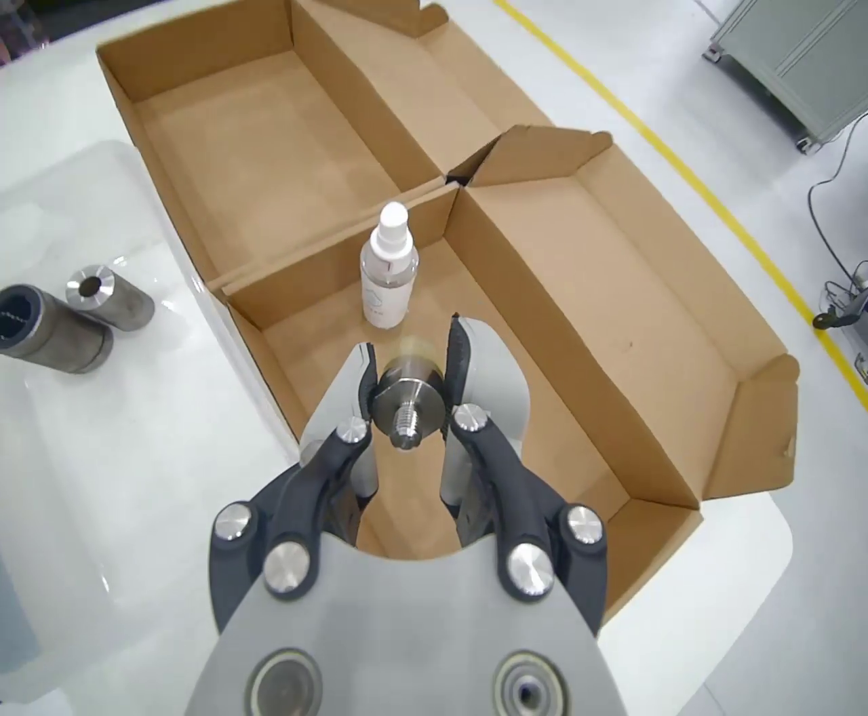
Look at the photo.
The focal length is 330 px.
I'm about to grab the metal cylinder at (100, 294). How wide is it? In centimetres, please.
Approximately 3.7 cm.

